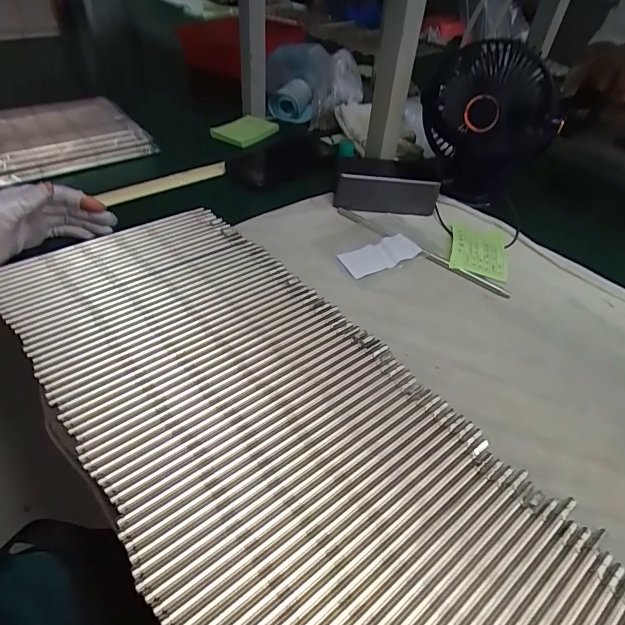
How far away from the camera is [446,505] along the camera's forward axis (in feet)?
0.94

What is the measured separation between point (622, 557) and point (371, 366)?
205 millimetres

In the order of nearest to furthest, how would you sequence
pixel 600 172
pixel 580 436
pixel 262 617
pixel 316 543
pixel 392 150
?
pixel 262 617
pixel 316 543
pixel 580 436
pixel 392 150
pixel 600 172

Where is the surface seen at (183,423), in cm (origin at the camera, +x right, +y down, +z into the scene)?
(-9.3, 8.0, 31.2)

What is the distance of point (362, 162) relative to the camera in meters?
0.58

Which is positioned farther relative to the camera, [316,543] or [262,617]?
[316,543]

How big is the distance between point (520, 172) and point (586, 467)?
40.4 cm

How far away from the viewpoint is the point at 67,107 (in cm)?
69.6

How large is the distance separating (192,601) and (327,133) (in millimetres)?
722

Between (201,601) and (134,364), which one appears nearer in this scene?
(201,601)

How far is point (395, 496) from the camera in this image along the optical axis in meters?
0.29

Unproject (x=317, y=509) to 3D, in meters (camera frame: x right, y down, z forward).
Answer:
(0.003, 0.127, 0.278)

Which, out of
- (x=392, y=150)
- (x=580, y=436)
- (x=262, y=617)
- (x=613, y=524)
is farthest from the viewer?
(x=392, y=150)

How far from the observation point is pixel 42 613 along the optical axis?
32.7 centimetres

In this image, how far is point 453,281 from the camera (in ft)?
1.54

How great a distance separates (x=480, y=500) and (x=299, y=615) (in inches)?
5.44

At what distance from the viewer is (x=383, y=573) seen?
0.25 m

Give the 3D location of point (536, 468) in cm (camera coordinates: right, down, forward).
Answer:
(16.4, 11.4, 31.5)

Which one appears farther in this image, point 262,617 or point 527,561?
point 527,561

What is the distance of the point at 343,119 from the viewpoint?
2.350 ft

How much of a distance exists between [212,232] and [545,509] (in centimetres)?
41.1

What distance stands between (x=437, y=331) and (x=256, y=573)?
0.840 ft

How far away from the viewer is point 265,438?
12.19 inches
